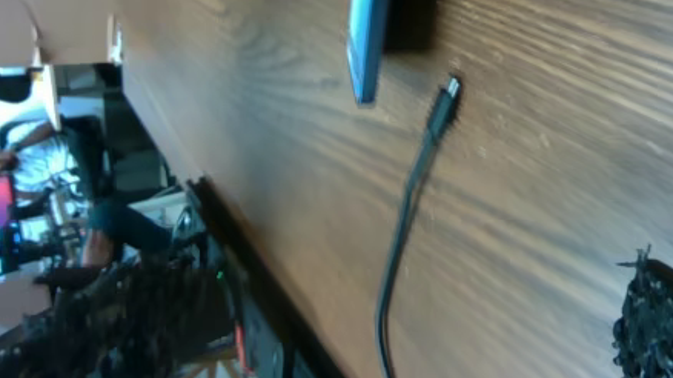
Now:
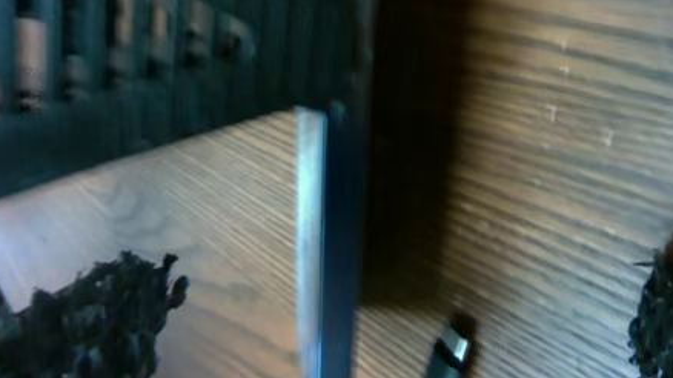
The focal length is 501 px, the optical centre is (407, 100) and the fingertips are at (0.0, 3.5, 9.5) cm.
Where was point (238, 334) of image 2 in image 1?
[325, 113]
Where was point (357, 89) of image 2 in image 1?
out of view
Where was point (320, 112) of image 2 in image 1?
out of view
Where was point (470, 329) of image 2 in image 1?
[461, 78]
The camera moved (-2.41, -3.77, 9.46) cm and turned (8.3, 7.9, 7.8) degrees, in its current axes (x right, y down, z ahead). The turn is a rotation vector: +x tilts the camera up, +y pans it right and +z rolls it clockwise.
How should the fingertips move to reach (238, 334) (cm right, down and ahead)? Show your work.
In image 1: (325, 113)
Lens distortion: small
With the camera's turn undone = (325, 113) rotated by (-8.3, -7.9, -7.8) degrees = (258, 204)
Parallax in y = 204 - 334 = -130 px
Pixels from centre = 204 - 100 = 104 px
Depth = (focal length × move down - pixels from centre × move ahead) / parallax = (501 × (-3.77) - 104 × 9.46) / (-130) = (-1888.77 - 983.84) / (-130) = -2872.61 / (-130) = 22.1 cm
Right of the camera = (x - centre x) × depth / focal length = (238 - 407) × 22.1 / 501 = -7.5 cm
Down from the camera = (y - centre y) × depth / focal length = (334 - 100) × 22.1 / 501 = 10.3 cm
Offset = (right, down, depth) - fingertips = (-7.5, 10.3, 22.1) - (0.0, 3.5, 9.5) = (-7.5, 6.8, 12.6) cm
Between the fingers? no
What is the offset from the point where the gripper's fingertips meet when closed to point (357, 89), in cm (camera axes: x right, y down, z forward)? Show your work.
In image 1: out of view, so can't triangulate
Depth by eye ≈ 7.5 cm
Right of the camera = (x - centre x) × depth / focal length = (357 - 407) × 7.5 / 501 = -0.7 cm
Down from the camera = (y - centre y) × depth / focal length = (89 - 100) × 7.5 / 501 = -0.2 cm
Offset = (right, down, depth) - fingertips = (-0.7, -0.2, 7.5) - (0.0, 3.5, 9.5) = (-0.7, -3.7, -2.0) cm
Between the fingers? no
